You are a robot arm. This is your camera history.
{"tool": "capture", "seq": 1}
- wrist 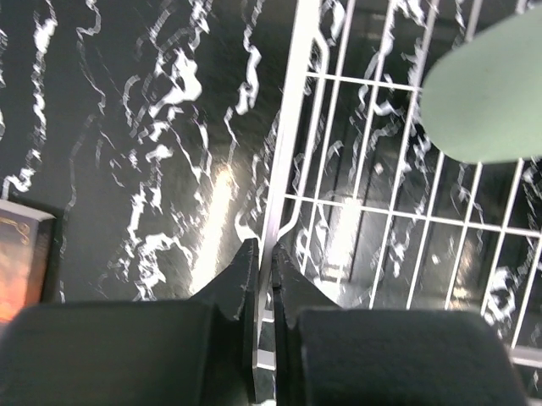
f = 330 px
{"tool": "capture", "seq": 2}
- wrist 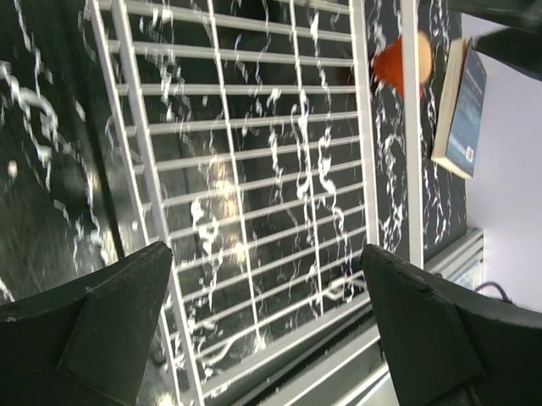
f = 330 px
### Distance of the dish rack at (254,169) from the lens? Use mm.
340 mm.

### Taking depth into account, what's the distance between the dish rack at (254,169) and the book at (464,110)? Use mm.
447 mm.

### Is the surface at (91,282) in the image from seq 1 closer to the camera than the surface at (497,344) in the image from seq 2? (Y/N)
N.

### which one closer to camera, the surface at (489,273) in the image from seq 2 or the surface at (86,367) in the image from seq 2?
The surface at (86,367) in the image from seq 2.

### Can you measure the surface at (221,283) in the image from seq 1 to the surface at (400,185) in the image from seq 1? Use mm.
216 mm.

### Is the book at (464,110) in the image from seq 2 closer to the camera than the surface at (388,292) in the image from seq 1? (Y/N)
N.

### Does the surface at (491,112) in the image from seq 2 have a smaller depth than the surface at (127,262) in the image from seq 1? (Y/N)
N.

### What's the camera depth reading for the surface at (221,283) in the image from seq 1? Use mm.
94 mm.

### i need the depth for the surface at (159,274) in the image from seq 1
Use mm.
293 mm.

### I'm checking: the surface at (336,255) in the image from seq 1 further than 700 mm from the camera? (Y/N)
N.

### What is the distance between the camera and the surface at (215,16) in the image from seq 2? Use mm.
297 mm.

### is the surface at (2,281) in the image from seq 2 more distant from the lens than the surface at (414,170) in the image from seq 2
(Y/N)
N.

